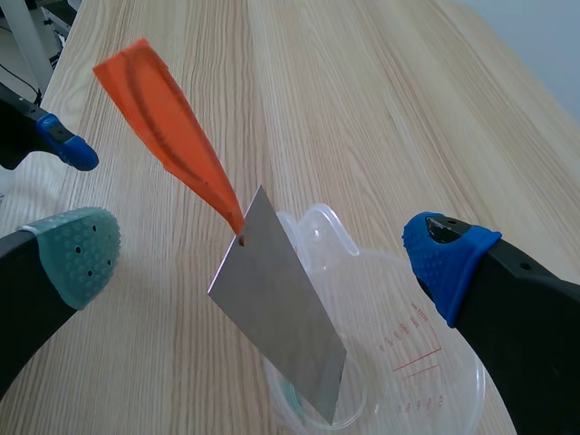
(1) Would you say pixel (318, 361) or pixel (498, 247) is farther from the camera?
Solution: pixel (318, 361)
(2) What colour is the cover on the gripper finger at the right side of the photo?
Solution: The cover on that finger is blue.
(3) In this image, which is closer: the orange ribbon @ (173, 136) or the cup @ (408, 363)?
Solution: the orange ribbon
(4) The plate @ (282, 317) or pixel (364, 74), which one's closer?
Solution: the plate @ (282, 317)
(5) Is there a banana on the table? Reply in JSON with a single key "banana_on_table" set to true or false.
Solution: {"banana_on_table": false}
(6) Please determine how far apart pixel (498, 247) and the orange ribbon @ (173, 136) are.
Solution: 84 millimetres
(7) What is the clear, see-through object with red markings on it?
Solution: It is a clear plastic container.
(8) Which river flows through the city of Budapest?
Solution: The Danube flows through Budapest.
